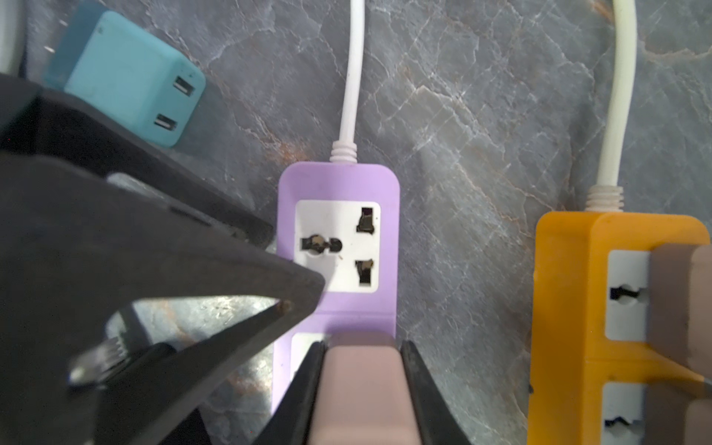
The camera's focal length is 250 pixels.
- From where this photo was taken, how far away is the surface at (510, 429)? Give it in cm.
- 13.1cm
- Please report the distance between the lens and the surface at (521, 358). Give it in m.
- 0.131m
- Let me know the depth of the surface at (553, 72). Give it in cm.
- 13.2cm
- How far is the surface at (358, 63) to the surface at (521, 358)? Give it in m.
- 0.164m
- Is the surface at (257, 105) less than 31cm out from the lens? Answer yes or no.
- yes
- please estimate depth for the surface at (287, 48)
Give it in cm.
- 13.2cm
